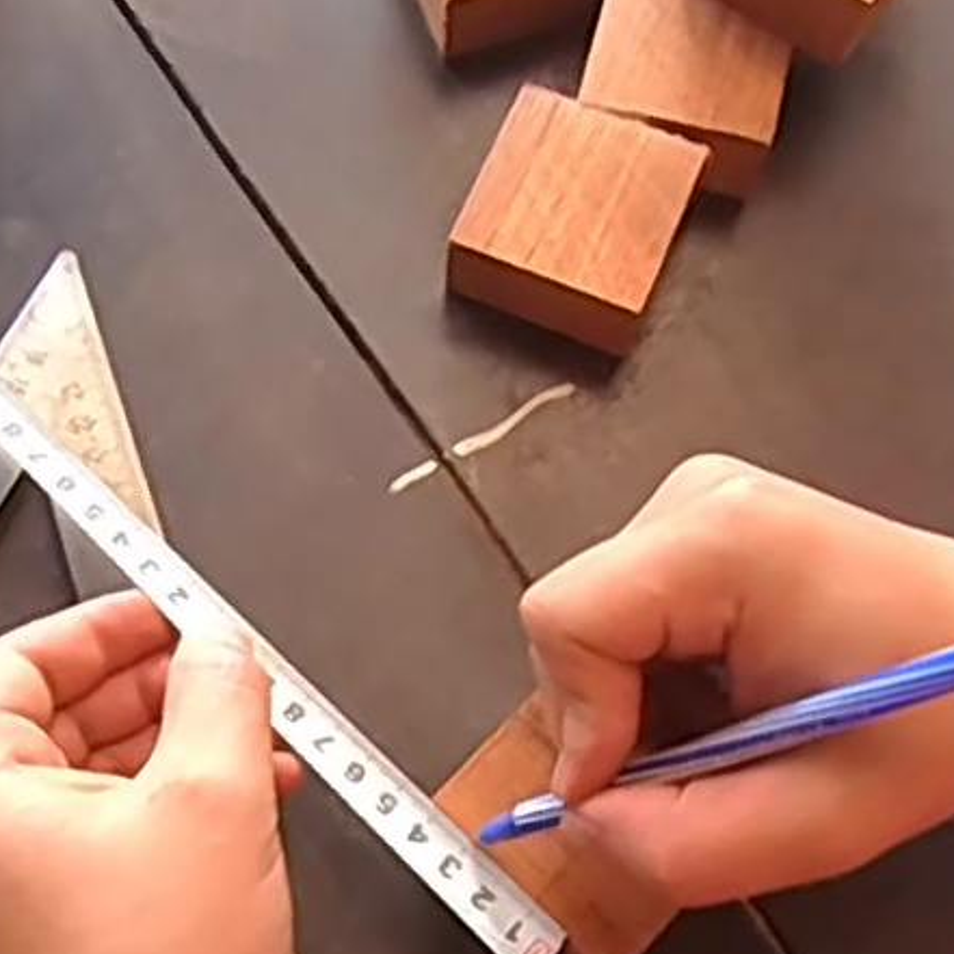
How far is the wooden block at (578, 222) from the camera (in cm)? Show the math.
Edge pixels: (612, 114), (531, 325)
Actual span ≈ 6.3 cm
Span in pixels = √((612 − 531)² + (325 − 114)²) = 226 px
Focal length ≈ 1400 px
Depth = focal length × actual span / span in pixels = 1400 × 6.3 / 226 = 39.0 cm
